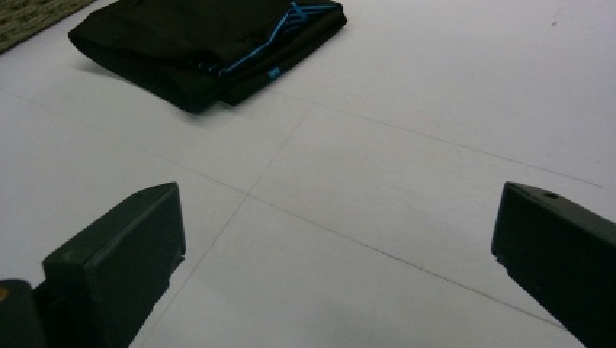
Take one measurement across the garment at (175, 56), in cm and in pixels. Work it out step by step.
Real size ≈ 20.0 cm
Edge pixels: (86, 56), (307, 56)
Size in the image = 307 - 86 = 221 px
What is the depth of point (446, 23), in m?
0.306
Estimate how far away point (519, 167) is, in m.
0.201
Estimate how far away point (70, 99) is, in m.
0.272
